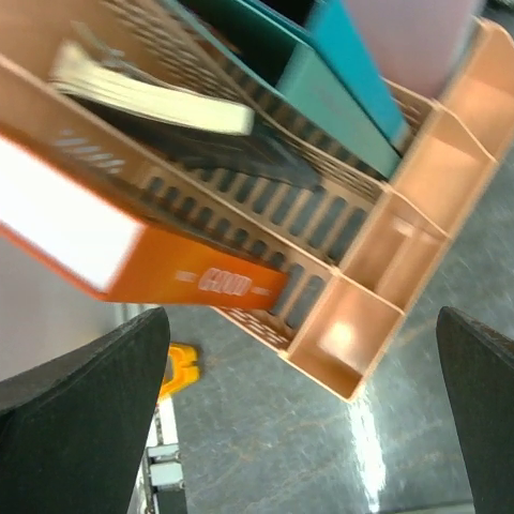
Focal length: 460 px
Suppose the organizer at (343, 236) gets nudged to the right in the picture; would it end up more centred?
No
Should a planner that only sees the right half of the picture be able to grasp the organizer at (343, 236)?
Yes
